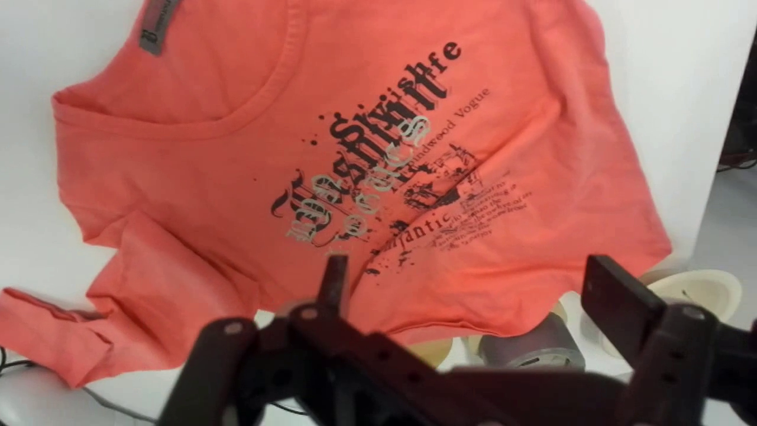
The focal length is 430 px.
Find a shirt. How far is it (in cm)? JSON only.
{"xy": [177, 171], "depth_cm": 34.4}
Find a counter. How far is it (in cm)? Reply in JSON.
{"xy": [35, 53], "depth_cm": 28.4}
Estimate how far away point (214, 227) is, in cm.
37.8
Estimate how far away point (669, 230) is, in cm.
44.8
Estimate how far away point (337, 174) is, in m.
0.367
